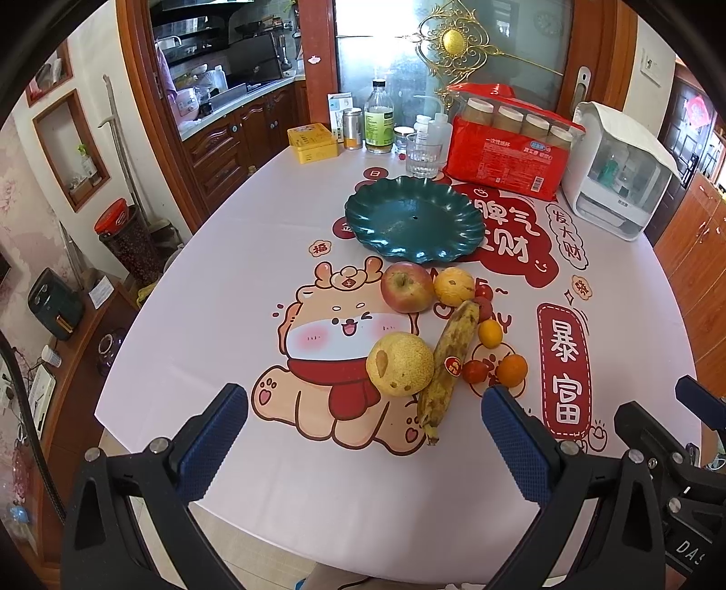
Tell me whether the small yellow fruit at <399, 363> has to head closer to the camera or farther from the camera to reach the dark green scalloped plate at <414, 220>.
A) farther
B) closer
=> A) farther
Is the red apple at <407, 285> over 3.2 cm wide?
A) Yes
B) No
=> A) Yes
Based on the image, is the small yellow fruit at <399, 363> less than 11 cm across?
A) No
B) Yes
=> B) Yes
For the small yellow fruit at <399, 363> to reach the dark green scalloped plate at <414, 220>, which vertical direction in the image does it need to move?
A) down
B) up
=> B) up
Along the camera's axes, how far is it from the dark green scalloped plate at <414, 220> to the red apple at <407, 285> in each of left/right, up/down and forward/back?
A) 3.8 cm to the left; 12.5 cm up; 13.6 cm back
B) 3.8 cm to the right; 12.5 cm up; 13.6 cm back
C) 3.8 cm to the right; 12.5 cm down; 13.6 cm back
D) 3.8 cm to the left; 12.5 cm down; 13.6 cm back
=> D) 3.8 cm to the left; 12.5 cm down; 13.6 cm back
